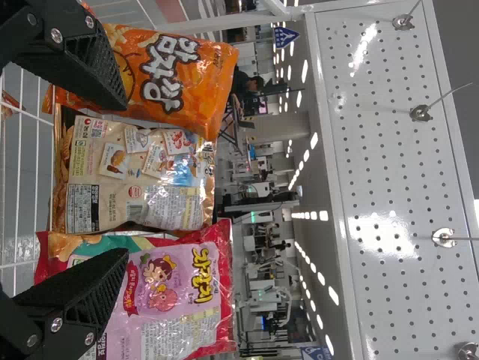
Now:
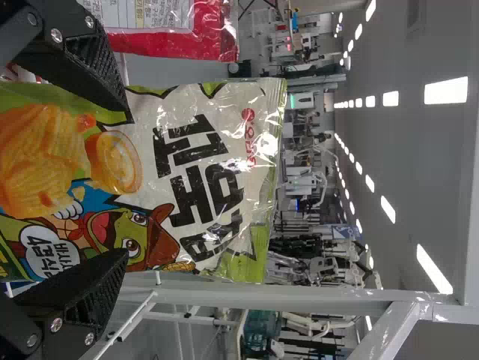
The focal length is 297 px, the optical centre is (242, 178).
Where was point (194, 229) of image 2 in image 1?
out of view
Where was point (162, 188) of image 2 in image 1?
out of view
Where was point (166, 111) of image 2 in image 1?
out of view
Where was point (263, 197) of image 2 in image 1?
out of view
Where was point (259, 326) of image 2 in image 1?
out of view
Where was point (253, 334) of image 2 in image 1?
out of view
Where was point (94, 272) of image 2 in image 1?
on the gripper
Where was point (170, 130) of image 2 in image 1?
out of view
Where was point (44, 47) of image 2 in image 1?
on the gripper
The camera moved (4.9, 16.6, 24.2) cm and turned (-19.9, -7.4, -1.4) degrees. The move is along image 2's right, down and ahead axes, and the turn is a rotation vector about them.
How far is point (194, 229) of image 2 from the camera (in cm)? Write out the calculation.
Match in image 1: out of view, so can't triangulate
Depth: about 21.1 cm
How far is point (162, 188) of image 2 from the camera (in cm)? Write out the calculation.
Match in image 1: out of view, so can't triangulate
Depth: about 19.8 cm
